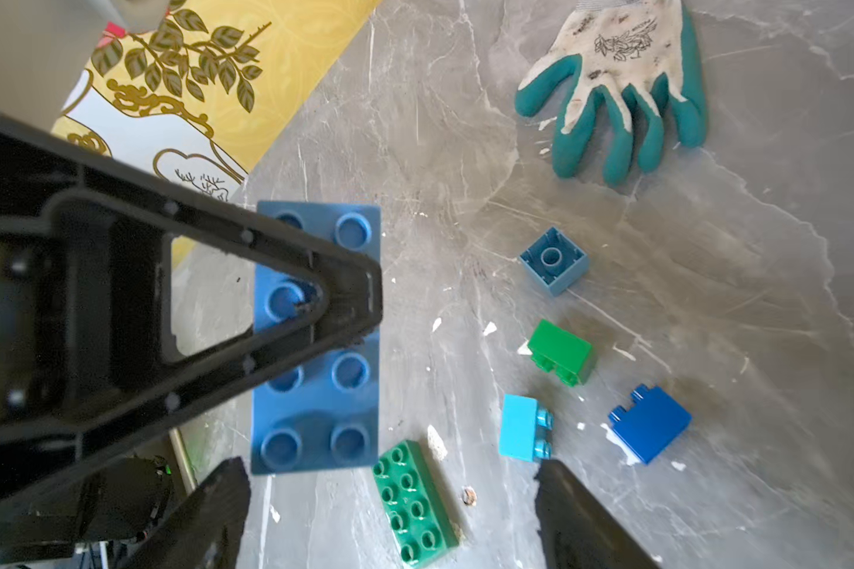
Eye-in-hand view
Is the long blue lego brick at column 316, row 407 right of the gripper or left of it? left
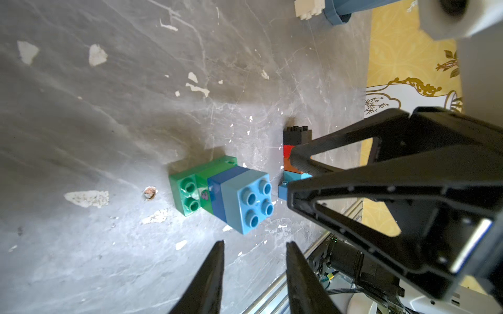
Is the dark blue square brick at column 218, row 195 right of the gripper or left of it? left
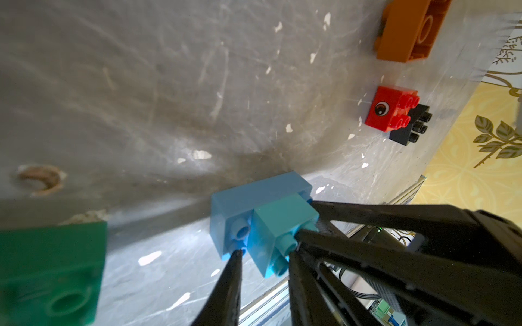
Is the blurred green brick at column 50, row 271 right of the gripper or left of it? left
